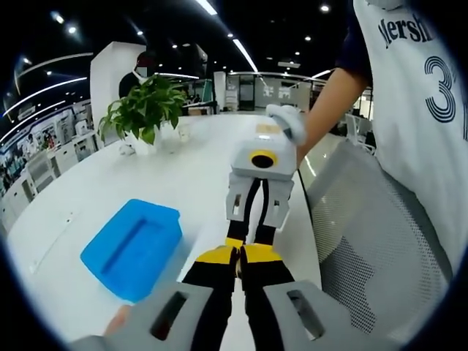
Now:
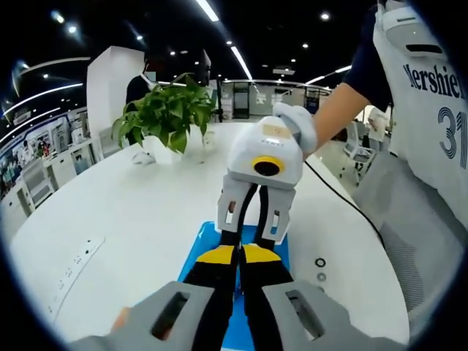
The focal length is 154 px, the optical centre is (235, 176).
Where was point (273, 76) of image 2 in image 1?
[278, 69]
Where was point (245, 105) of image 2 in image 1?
[250, 97]
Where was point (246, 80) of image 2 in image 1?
[251, 72]
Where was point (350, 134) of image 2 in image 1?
[350, 130]
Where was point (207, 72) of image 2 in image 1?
[201, 65]
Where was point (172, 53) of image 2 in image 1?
[175, 46]
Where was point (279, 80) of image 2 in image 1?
[285, 73]
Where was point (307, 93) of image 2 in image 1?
[313, 87]
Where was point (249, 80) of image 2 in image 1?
[255, 72]
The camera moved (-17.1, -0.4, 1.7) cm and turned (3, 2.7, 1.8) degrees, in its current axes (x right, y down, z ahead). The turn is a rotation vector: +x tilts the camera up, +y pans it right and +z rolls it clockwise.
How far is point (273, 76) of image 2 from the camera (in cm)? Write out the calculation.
Match in image 1: (278, 69)
Lens distortion: too large to triangulate
Depth by eye ~ 483.7 cm
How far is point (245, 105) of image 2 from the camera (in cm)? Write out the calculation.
Match in image 1: (250, 97)
Lens distortion: too large to triangulate
Depth by eye ~ 537.5 cm
